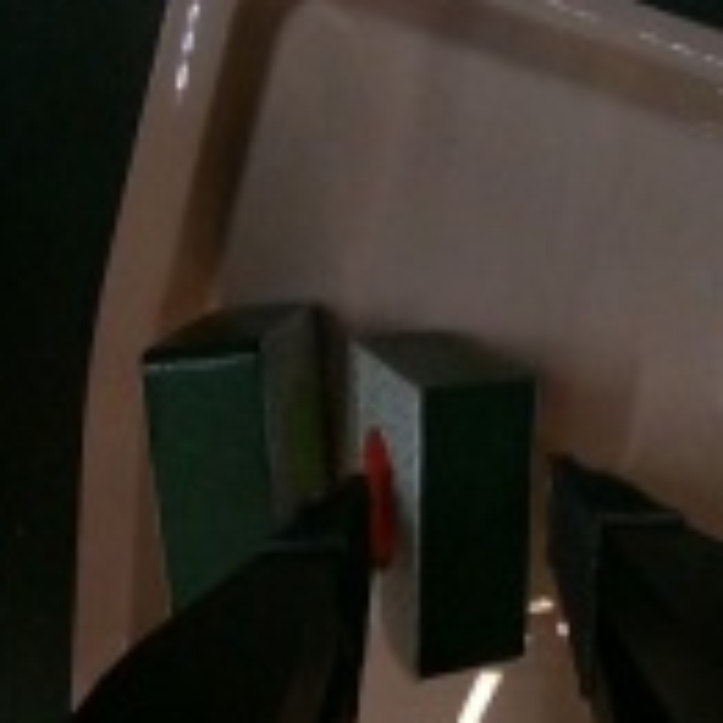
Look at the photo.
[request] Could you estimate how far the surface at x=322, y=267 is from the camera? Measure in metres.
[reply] About 0.174 m.
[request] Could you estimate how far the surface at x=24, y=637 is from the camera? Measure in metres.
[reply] About 0.200 m.
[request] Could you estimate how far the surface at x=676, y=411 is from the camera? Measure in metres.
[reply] About 0.164 m.
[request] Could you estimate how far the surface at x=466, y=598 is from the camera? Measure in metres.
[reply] About 0.135 m.
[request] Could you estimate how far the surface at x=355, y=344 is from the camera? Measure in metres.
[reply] About 0.160 m.
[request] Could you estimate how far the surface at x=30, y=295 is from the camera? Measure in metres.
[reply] About 0.187 m.
